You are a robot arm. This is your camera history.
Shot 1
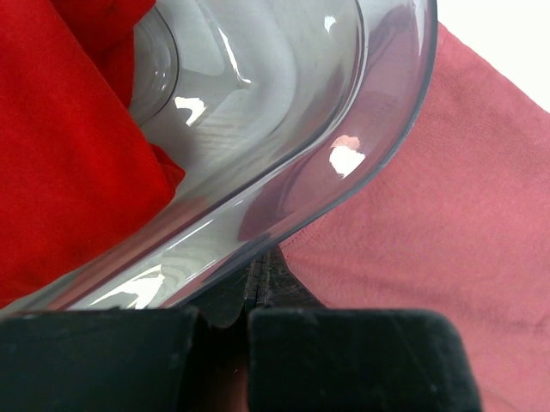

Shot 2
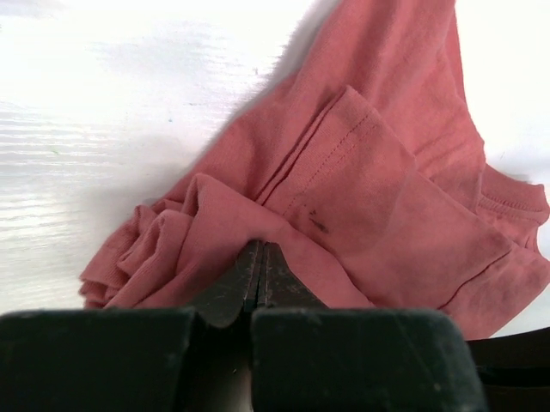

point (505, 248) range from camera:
22.6 centimeters
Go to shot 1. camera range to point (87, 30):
11.9 centimeters
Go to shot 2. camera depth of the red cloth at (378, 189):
15.8 centimeters
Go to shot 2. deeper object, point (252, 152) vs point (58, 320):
point (252, 152)
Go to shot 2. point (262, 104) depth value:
14.1 centimeters
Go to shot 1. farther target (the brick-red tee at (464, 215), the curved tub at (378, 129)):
the brick-red tee
